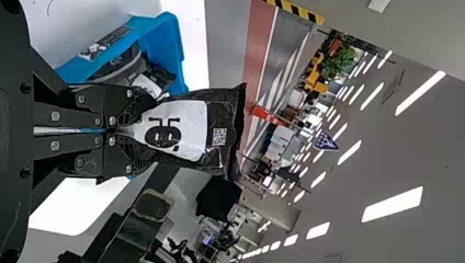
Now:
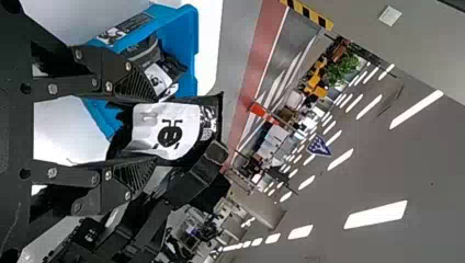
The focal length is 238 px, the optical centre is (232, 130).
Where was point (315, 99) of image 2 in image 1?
[316, 95]
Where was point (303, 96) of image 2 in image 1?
[304, 94]
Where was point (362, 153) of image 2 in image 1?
[370, 144]
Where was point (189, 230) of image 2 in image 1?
[205, 241]
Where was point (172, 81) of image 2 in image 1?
[162, 90]
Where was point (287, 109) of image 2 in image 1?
[290, 108]
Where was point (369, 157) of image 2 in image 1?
[378, 146]
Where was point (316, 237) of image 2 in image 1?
[334, 234]
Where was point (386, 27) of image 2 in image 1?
[377, 14]
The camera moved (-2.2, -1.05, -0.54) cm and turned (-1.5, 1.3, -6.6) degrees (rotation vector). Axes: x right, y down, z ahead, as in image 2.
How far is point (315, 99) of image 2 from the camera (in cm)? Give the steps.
In image 1: (316, 95)
Lens distortion: small
Without the rotation = (316, 95) rotated by (1.5, -1.3, 6.6) degrees = (314, 98)
Parallax in x = 314 - 315 = -1 px, too small to triangulate
Depth by eye ≈ 1016.7 cm
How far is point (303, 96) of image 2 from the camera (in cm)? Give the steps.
In image 1: (304, 94)
Lens distortion: small
Without the rotation = (304, 94) rotated by (1.5, -1.3, 6.6) degrees = (302, 96)
Parallax in x = 302 - 303 = -1 px, too small to triangulate
Depth by eye ≈ 978.7 cm
